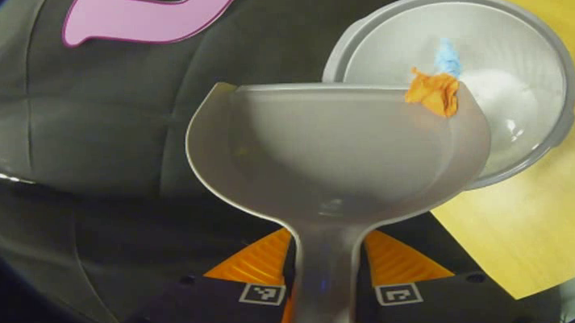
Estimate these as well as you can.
- Depth ordering question: the point at (461, 182) in front of the point at (308, 117) relative to the camera?
A. Yes
B. No
- A
- Depth ordering question: the dustpan seen at (331, 159) in front of the point at (468, 177) relative to the camera?
A. Yes
B. No
- B
- Depth ordering question: the point at (427, 288) in front of the point at (264, 127) relative to the camera?
A. No
B. Yes
- B
